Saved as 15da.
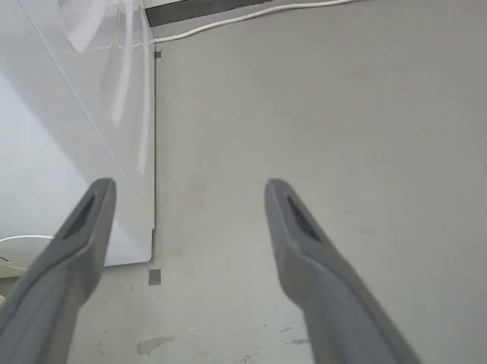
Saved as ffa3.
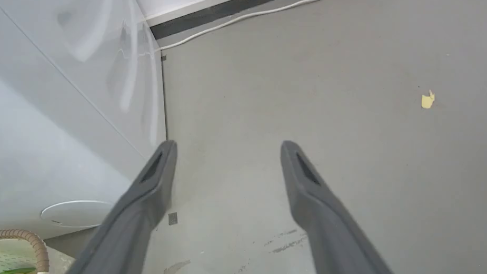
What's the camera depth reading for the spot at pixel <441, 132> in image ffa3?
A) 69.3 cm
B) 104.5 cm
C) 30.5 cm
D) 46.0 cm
D)
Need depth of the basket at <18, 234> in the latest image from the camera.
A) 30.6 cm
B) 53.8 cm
A)
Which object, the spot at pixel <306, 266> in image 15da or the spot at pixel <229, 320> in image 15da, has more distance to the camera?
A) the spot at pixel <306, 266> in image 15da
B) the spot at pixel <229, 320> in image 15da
B)
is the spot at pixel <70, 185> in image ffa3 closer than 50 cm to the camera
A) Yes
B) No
A)
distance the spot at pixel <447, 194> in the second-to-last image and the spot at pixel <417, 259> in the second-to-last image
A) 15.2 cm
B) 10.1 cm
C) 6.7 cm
B)
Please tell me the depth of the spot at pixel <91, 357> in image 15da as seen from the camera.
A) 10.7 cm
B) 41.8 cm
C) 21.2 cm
B)
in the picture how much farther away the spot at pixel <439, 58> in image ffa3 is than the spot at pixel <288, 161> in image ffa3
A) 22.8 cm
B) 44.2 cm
B)
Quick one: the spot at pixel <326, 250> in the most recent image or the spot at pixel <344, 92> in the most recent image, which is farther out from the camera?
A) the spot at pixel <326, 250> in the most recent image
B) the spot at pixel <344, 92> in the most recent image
B)
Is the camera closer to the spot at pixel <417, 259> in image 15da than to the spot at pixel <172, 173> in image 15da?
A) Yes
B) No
A)
